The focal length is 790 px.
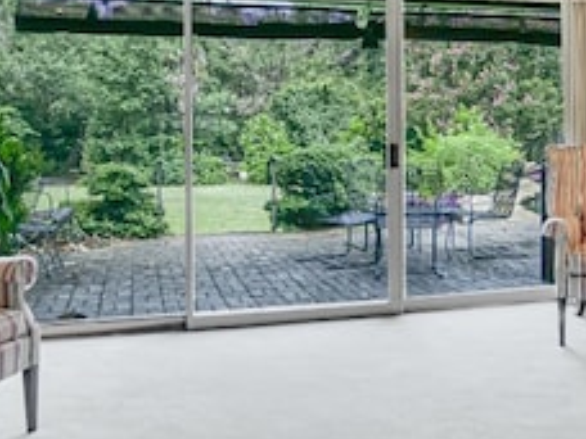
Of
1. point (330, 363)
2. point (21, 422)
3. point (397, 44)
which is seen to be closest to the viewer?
point (21, 422)

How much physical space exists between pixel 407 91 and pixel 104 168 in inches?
69.6

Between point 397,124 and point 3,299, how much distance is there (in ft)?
7.93

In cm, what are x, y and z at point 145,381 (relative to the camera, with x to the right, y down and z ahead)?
(-62, 67, 360)

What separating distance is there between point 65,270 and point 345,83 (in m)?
1.85

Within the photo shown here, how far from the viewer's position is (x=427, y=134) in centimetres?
464

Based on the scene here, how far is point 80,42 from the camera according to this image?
4.22 meters

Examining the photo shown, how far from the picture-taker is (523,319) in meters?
4.45

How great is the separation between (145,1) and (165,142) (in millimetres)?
773

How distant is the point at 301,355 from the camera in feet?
12.9

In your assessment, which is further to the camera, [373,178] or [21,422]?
[373,178]

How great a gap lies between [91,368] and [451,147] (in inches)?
91.6

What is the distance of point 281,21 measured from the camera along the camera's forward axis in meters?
4.40

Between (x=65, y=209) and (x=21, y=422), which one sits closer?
(x=21, y=422)

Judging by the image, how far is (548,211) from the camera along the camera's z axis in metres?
4.78

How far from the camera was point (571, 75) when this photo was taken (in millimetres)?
4615

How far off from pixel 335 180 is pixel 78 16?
169 centimetres

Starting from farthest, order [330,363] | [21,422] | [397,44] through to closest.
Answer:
[397,44]
[330,363]
[21,422]

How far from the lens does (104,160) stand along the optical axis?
14.1 feet

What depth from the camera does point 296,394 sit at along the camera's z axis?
3392 millimetres

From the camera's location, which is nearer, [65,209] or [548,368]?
[548,368]

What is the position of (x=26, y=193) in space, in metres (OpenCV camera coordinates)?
(-1.38, -0.16, 4.28)

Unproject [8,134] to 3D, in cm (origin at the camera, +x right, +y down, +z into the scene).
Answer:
(-147, -46, 421)
